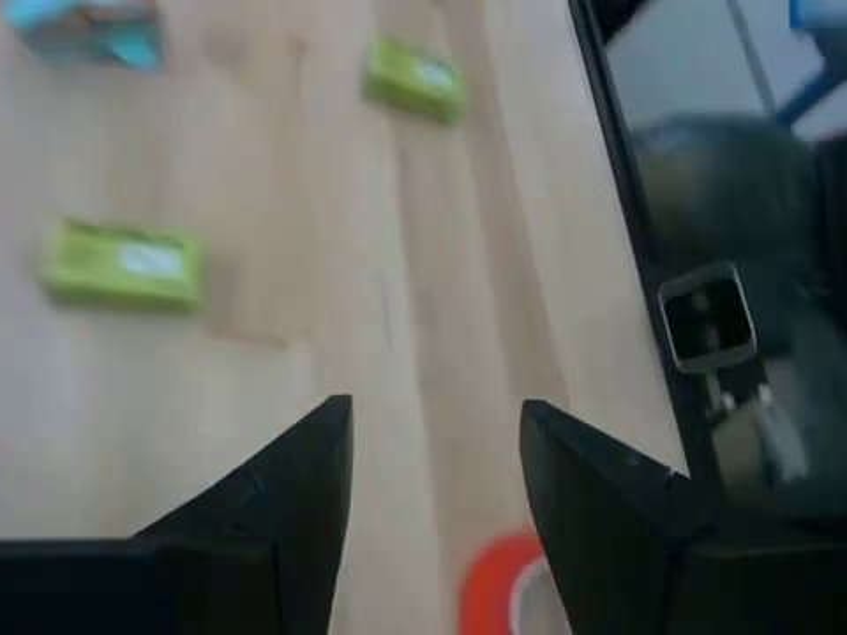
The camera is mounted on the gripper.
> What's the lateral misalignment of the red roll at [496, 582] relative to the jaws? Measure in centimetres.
That's 3.1 cm right.
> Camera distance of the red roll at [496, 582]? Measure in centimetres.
Approximately 21.2 cm.
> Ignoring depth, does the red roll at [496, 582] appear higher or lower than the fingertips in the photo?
In the photo, the red roll at [496, 582] appears lower than the fingertips.
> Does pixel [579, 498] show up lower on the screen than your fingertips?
Yes.
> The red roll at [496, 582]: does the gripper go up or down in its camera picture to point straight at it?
That's a move down.
